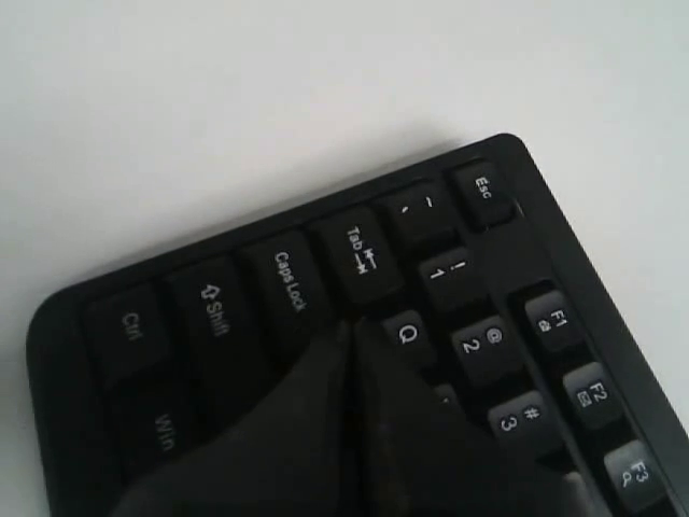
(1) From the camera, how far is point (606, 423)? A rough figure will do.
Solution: 13 cm
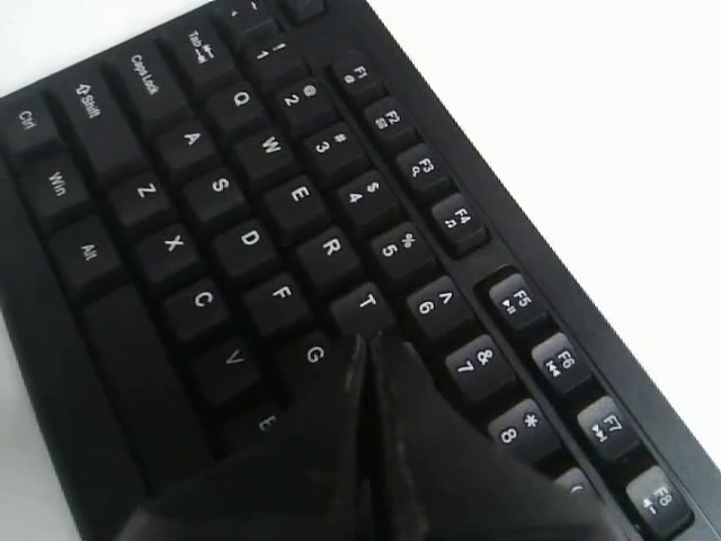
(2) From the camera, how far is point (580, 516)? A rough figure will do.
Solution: 5 cm
